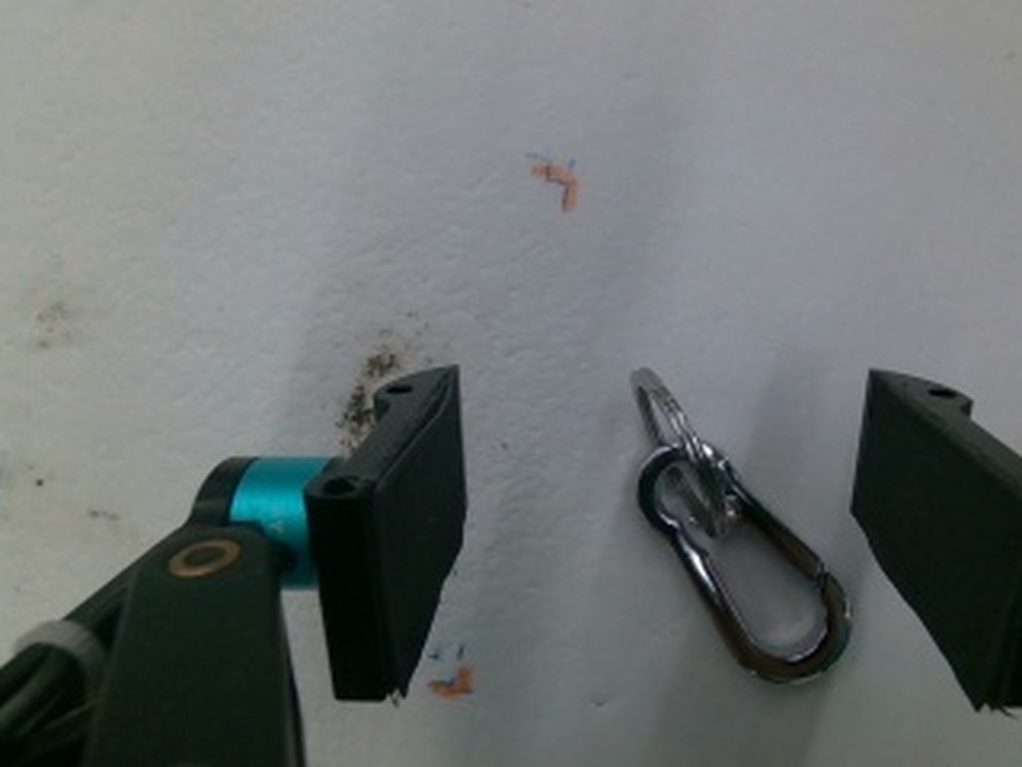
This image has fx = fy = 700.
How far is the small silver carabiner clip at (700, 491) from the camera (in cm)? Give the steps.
Actual size ≈ 6.1 cm
Opposite edges: (637, 395), (819, 669)
Size in pixels = √((819 - 637)² + (669 - 395)²) = 329 px
Distance = focal length × actual size / size in pixels = 700 × 6.1 / 329 = 13.0 cm
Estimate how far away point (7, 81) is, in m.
0.14
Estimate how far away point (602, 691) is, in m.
0.13
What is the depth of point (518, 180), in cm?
13.3
